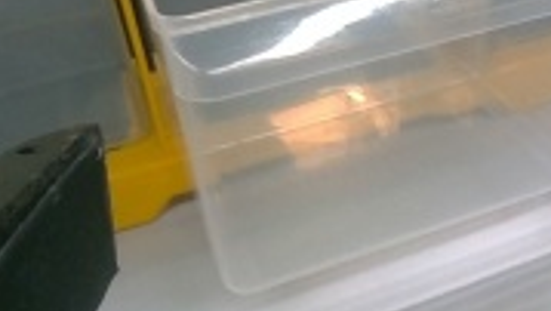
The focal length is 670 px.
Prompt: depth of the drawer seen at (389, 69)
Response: 0.148 metres

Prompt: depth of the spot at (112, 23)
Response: 0.215 metres

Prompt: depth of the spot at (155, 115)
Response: 0.233 metres

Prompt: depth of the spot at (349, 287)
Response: 0.205 metres

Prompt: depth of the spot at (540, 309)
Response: 0.188 metres

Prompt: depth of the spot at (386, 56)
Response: 0.145 metres

